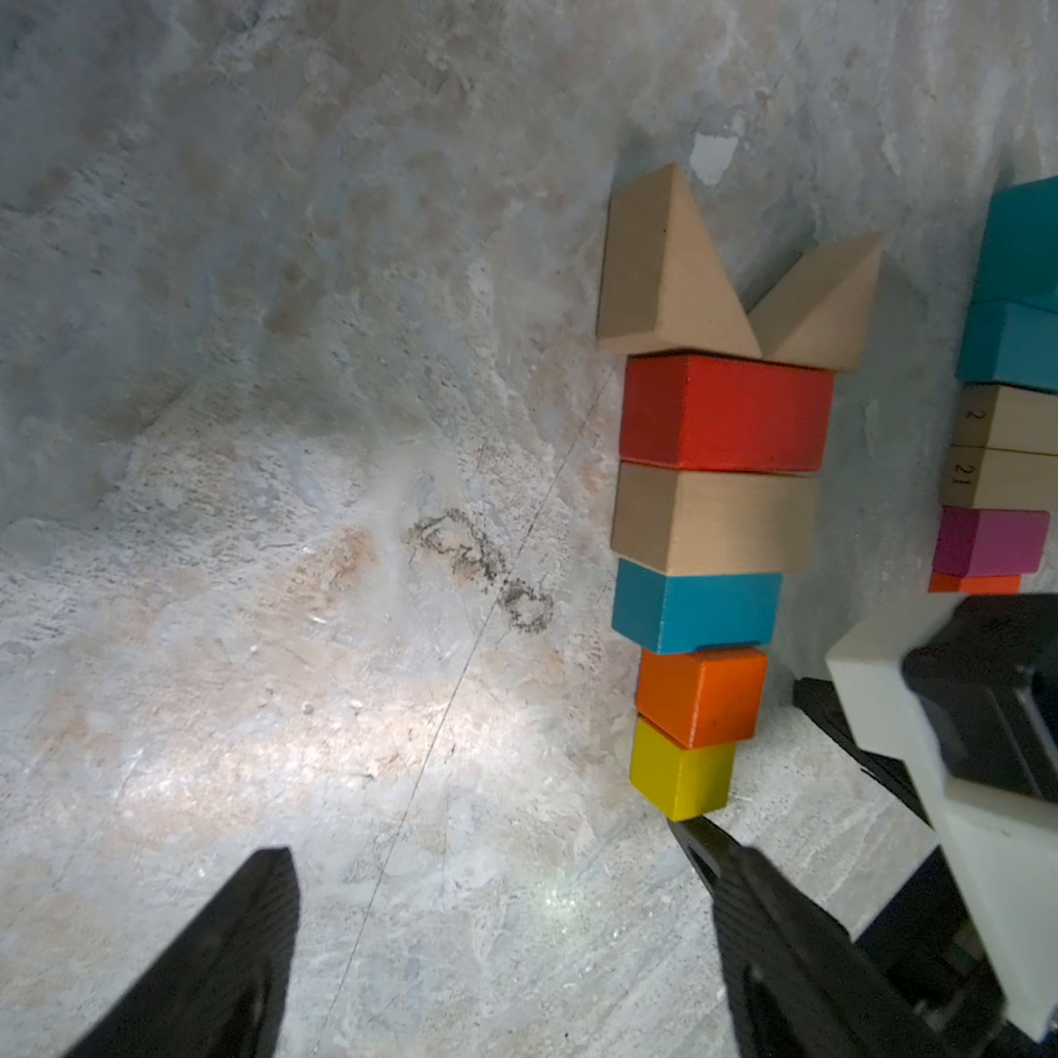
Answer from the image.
Q: quick check: the pink cube @ 991,541 or the orange cube @ 697,692 closer to cam?
A: the orange cube
Q: I'd like the real length of the teal bar @ 680,614, please. (in cm) A rough figure will do. Write numbers in words.
A: six centimetres
Q: To pick up the orange cube @ 697,692, how wide is it across? (in cm) A rough figure will do. Write numbers in words.
A: four centimetres
Q: Looking at the teal bar @ 680,614, how wide is it? (in cm) A rough figure will do. Write numbers in words.
A: two centimetres
Q: Need depth of the teal bar @ 680,614 from the camera. (in cm) A rough figure will do. Write numbers in words.
A: nineteen centimetres
